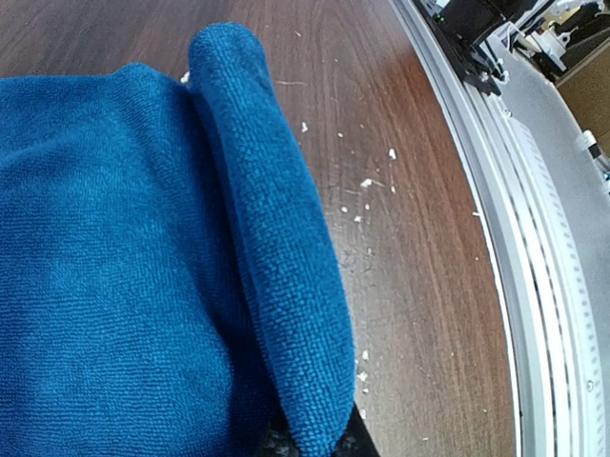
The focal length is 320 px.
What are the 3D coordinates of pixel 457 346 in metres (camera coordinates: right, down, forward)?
(0.070, 0.053, 0.140)

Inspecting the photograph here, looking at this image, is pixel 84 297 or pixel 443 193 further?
pixel 443 193

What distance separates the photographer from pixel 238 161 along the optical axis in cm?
7.9

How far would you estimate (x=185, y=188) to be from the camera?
0.316 feet

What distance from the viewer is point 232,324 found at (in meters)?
0.09

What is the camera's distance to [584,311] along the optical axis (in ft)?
0.72

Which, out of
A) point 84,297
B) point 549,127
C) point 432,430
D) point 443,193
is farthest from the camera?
point 549,127

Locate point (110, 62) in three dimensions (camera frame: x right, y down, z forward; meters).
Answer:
(-0.099, -0.086, 0.120)

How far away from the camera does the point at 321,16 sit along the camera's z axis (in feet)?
0.69

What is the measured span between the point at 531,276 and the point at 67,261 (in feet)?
0.85

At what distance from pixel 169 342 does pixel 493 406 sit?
0.16m

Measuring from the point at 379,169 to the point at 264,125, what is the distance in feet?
0.31

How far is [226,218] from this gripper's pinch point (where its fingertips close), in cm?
6.6

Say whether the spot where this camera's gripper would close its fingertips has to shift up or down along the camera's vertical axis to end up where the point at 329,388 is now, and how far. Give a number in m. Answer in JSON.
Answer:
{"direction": "up", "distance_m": 0.018}

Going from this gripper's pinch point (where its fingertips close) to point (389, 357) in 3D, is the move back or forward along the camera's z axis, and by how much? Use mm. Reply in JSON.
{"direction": "forward", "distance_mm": 29}

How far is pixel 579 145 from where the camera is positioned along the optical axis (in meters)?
0.48

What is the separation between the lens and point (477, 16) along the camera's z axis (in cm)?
26.8

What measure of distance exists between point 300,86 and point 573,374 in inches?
11.25

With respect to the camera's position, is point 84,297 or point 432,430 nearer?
point 84,297

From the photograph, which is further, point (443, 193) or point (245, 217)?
point (443, 193)

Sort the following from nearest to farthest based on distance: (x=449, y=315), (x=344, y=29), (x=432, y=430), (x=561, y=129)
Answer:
(x=432, y=430), (x=449, y=315), (x=344, y=29), (x=561, y=129)

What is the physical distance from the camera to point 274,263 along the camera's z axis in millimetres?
74

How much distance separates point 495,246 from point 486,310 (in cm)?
4.9

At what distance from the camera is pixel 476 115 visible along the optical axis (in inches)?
9.85

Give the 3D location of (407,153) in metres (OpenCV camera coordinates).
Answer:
(0.055, -0.050, 0.179)

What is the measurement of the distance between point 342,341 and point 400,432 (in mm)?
71

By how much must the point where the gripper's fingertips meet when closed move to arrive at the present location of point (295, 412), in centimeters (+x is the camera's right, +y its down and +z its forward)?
(-0.5, -1.2, -2.5)
